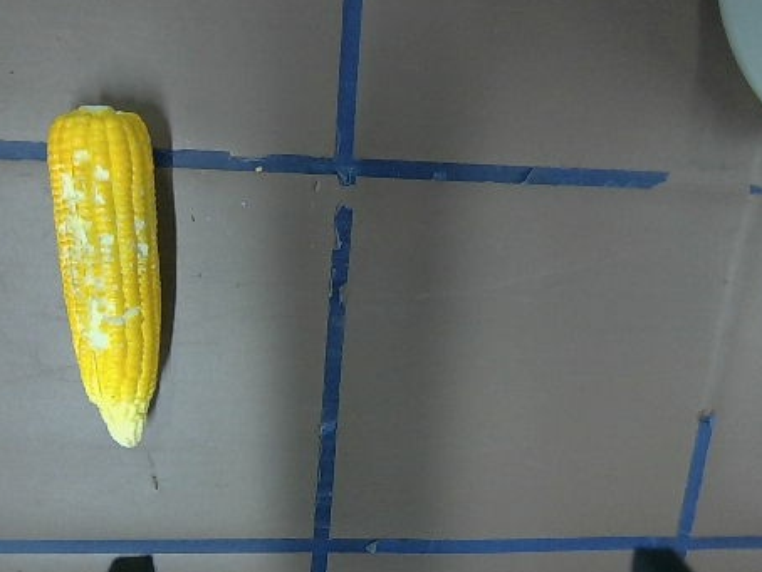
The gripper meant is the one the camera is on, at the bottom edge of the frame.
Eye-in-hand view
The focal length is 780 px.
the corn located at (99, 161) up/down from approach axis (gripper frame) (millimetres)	up by 95
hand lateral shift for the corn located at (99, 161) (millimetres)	left by 121
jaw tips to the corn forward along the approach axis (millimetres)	218
